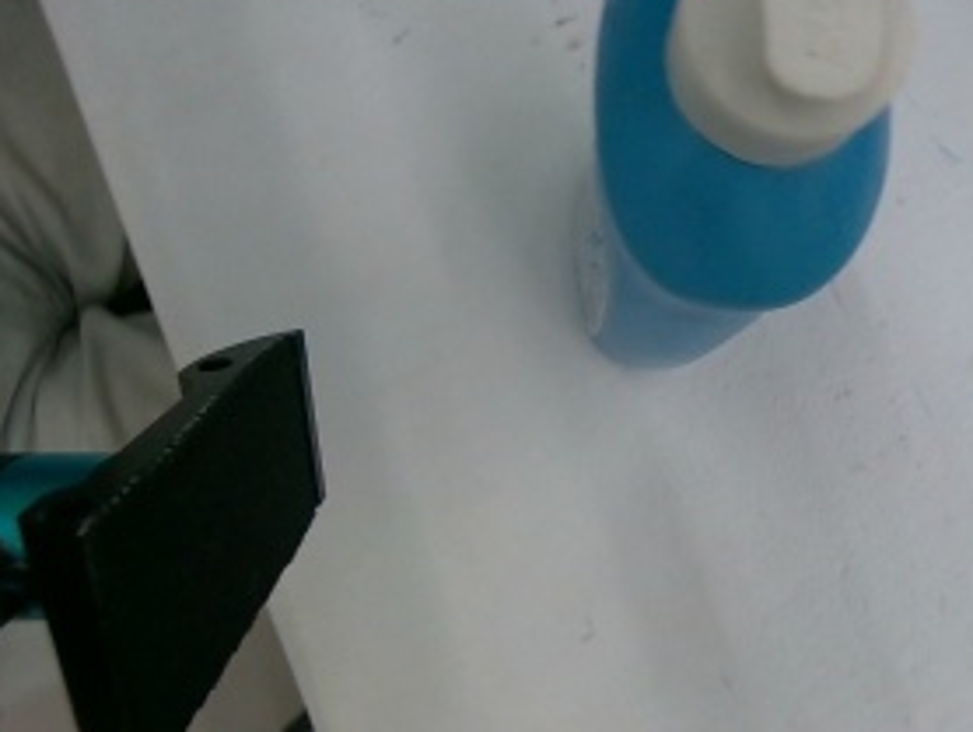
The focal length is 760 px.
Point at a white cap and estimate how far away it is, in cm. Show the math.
Pixel: (792, 26)
Opposite edges: (670, 40), (911, 40)
Apparent size = 911 - 670 = 241 px
Real size ~ 3.2 cm
Distance from the camera = focal length * real size / apparent size = 760 * 3.2 / 241 = 10.1 cm
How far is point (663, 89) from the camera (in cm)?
12.1
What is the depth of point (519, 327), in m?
0.284
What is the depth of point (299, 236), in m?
0.285
